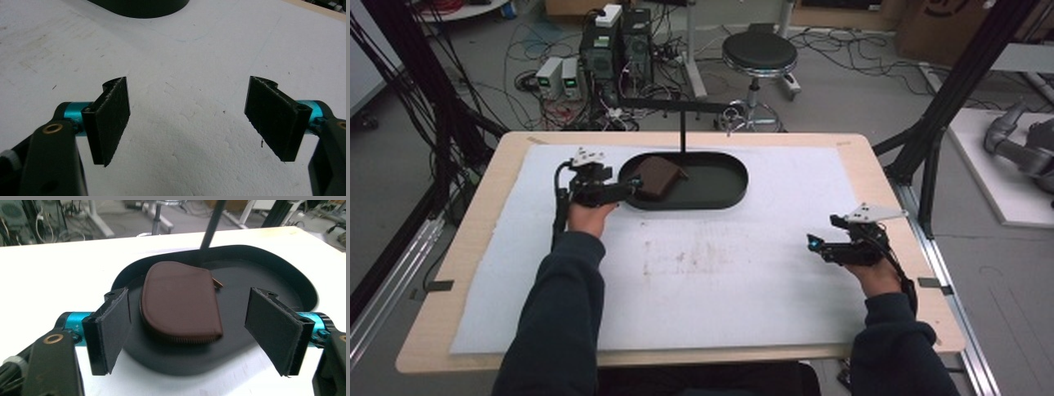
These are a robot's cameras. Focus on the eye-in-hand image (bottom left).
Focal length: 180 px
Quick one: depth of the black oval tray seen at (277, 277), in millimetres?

The z-distance from the camera to the black oval tray seen at (277, 277) is 304 mm.

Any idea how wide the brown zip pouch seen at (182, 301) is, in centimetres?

The true width of the brown zip pouch seen at (182, 301) is 8 cm.

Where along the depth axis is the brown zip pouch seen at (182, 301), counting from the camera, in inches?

The range from the camera to the brown zip pouch seen at (182, 301) is 8 in.

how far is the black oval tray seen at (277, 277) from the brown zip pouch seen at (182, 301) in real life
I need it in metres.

Straight-line distance, the brown zip pouch seen at (182, 301) to the black oval tray seen at (277, 277): 0.21 m.

